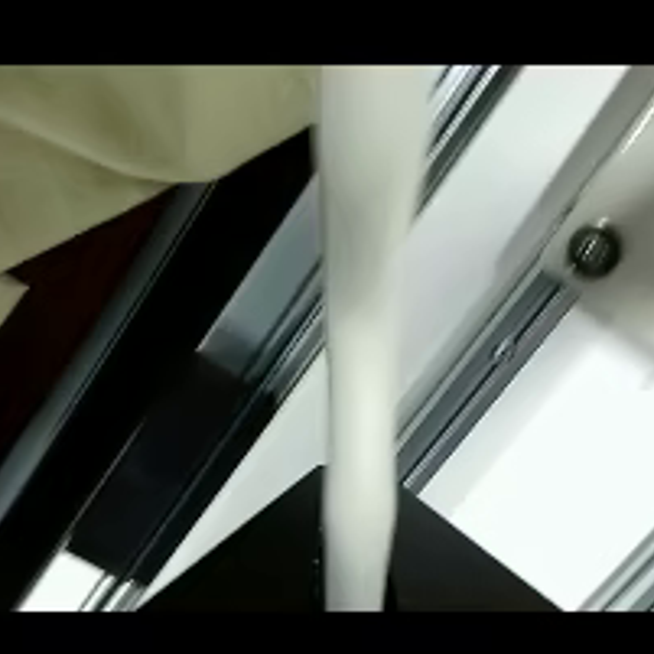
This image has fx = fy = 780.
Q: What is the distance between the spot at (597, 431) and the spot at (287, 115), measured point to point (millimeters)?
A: ~179 mm
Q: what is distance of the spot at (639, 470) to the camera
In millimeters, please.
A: ~332 mm
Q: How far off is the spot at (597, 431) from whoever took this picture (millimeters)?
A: ~325 mm
